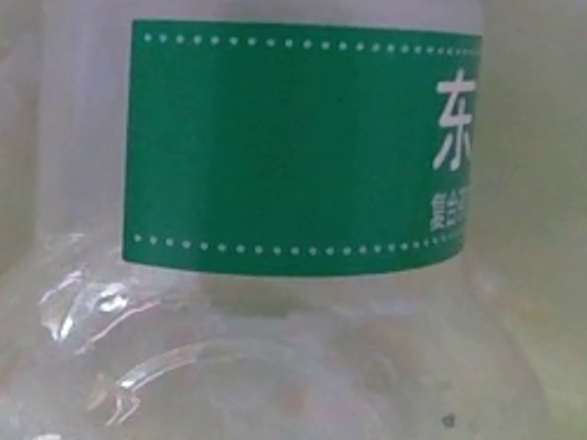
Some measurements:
length (the green label): 3.2 cm
the green label - width: 2.1 cm
estimated depth of the green label: 7.7 cm
